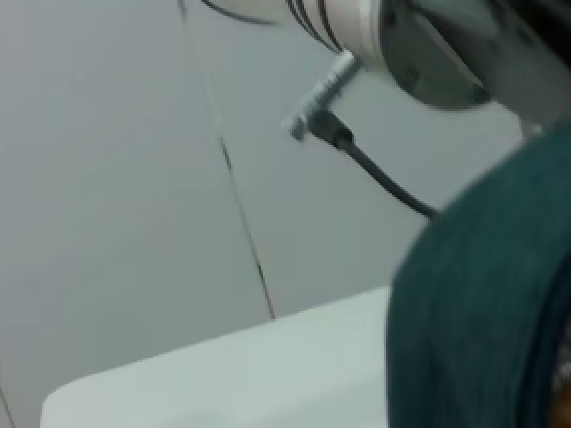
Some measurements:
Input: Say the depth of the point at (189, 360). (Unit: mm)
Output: 765 millimetres, roughly.
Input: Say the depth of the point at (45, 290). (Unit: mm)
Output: 1570 millimetres, roughly.
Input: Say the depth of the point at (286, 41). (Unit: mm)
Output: 1503 millimetres, roughly.
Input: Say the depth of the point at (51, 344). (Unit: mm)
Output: 1588 millimetres, roughly.
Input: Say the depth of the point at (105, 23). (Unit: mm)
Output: 1493 millimetres, roughly.
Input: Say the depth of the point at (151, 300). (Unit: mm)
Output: 1577 millimetres, roughly.
